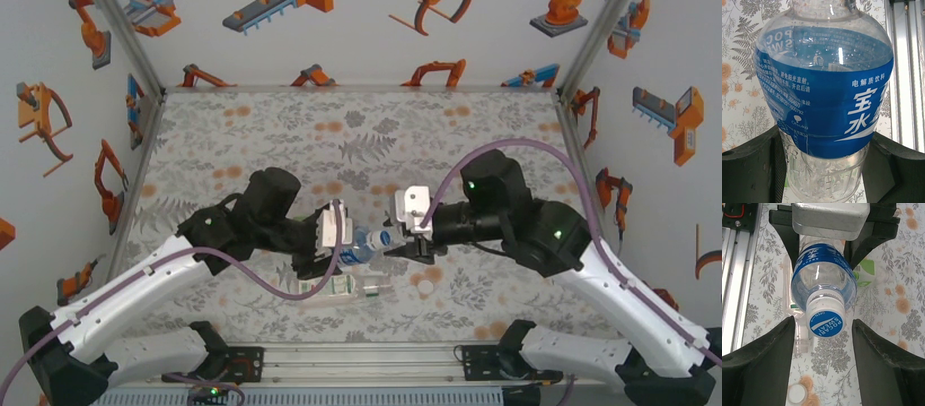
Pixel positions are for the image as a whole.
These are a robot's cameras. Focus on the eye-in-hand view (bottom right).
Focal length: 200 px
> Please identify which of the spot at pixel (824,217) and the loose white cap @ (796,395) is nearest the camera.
The spot at pixel (824,217) is the nearer one.
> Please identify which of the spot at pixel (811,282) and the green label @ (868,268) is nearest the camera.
The spot at pixel (811,282) is the nearer one.
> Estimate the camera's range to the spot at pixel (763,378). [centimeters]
It's 7.6 cm away.
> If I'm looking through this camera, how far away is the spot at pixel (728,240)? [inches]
The depth is 17.8 in.
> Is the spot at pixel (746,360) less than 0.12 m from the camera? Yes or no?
yes
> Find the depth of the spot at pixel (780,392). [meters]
Maybe 0.105 m.
